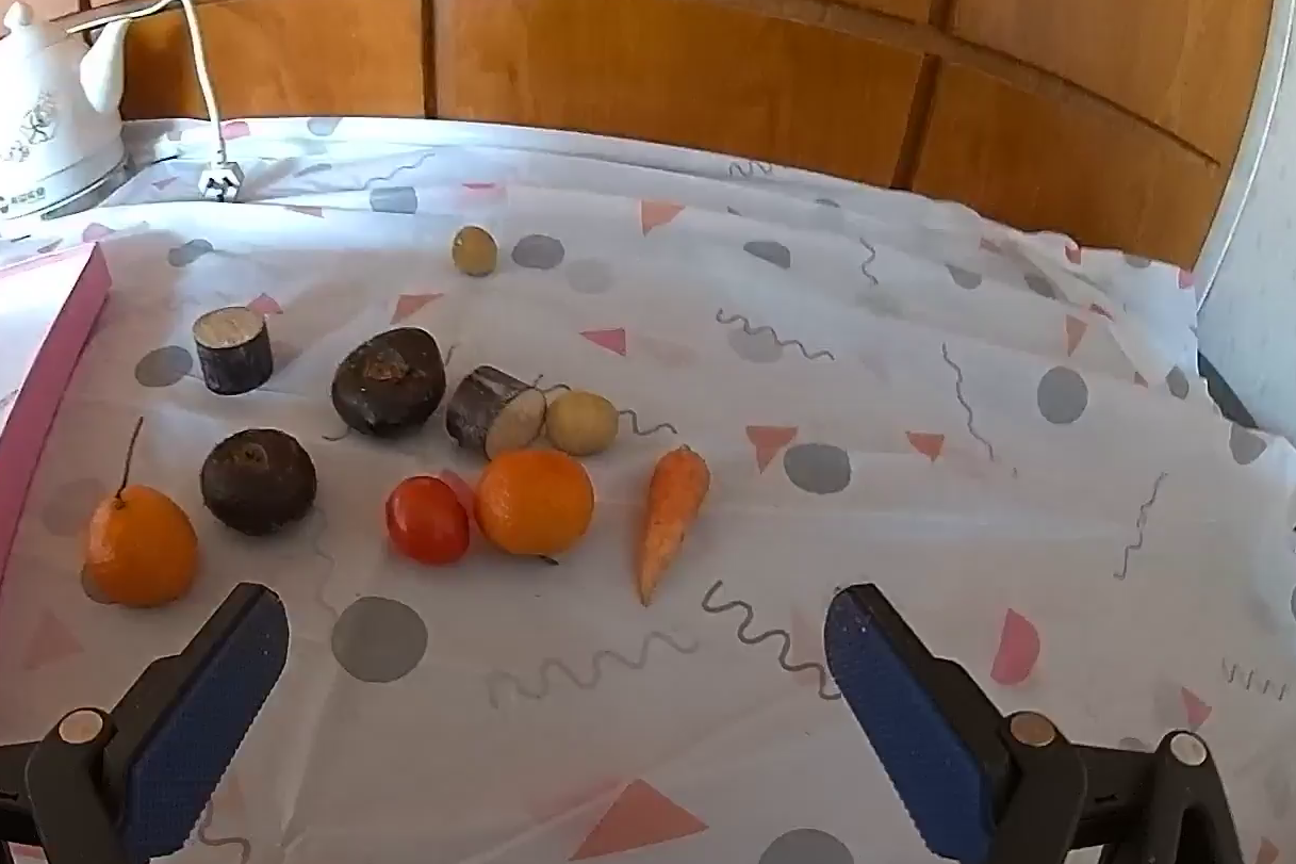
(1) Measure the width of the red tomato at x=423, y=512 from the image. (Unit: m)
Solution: 0.027 meters.
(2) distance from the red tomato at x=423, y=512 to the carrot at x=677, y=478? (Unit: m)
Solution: 0.091 meters.
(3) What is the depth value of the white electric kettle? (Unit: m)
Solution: 0.374 meters.
